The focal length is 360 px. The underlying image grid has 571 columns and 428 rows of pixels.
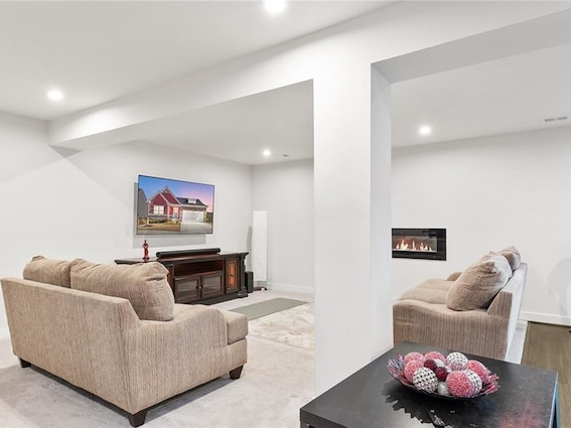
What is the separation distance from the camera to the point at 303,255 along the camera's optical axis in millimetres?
6798

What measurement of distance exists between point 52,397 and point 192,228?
3.65 meters

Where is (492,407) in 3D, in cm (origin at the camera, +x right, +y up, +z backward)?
(64, -59, -112)

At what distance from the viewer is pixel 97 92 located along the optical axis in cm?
341

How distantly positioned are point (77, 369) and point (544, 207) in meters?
5.42

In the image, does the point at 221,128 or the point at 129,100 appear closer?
the point at 129,100

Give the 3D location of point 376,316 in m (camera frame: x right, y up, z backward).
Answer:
(0.53, -0.60, -2.13)

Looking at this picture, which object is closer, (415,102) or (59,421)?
(59,421)

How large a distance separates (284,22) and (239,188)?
5.06 metres

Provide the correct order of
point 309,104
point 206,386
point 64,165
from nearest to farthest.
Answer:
point 206,386, point 309,104, point 64,165

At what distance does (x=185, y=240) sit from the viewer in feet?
19.8

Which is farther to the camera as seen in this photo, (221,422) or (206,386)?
(206,386)

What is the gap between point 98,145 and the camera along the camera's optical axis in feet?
14.3

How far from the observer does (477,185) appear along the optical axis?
5.18 meters

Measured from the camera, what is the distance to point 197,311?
2604mm

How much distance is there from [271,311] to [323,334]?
3.00 m

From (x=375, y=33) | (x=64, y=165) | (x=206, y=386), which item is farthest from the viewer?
(x=64, y=165)

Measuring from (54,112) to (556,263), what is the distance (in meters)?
6.32

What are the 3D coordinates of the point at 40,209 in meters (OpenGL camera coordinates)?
(-2.94, 0.05, -4.28)

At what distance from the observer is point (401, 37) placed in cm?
203

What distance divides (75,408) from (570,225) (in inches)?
219

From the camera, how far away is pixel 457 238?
5.32 meters

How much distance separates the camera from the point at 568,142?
4624 mm
